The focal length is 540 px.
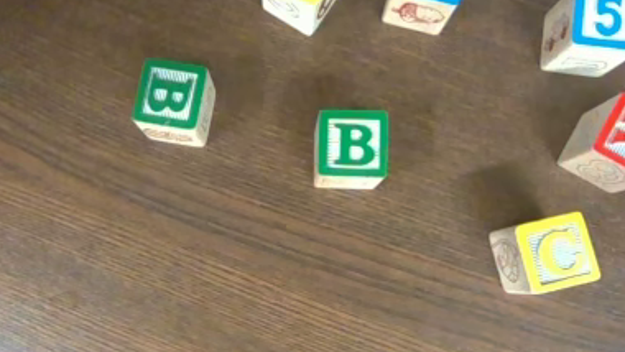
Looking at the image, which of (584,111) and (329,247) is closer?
(329,247)

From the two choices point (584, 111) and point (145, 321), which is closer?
point (145, 321)

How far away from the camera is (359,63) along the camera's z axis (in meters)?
0.279

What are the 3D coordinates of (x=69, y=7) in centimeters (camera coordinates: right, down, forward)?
(-12.8, -8.9, 27.9)

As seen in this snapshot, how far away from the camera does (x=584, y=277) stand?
0.758ft

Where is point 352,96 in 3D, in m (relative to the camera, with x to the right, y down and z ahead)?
(0.019, -0.039, 0.275)

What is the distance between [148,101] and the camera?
0.238 metres

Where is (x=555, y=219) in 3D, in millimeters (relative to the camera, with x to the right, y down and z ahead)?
(102, 19, 236)

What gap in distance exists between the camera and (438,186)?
0.878 ft

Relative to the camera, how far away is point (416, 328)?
253 mm

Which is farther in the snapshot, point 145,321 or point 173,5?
point 173,5

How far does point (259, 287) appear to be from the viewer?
0.830ft

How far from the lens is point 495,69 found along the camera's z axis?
0.281 metres

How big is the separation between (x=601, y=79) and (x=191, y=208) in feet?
0.695

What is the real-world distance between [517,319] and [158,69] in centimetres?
20.3

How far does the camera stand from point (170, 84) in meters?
0.240

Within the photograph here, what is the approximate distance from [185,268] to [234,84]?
96mm

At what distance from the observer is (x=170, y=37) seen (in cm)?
27.7

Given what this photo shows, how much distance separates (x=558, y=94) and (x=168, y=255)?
0.208 meters

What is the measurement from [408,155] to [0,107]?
0.688ft

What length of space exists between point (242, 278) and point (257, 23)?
5.13 inches
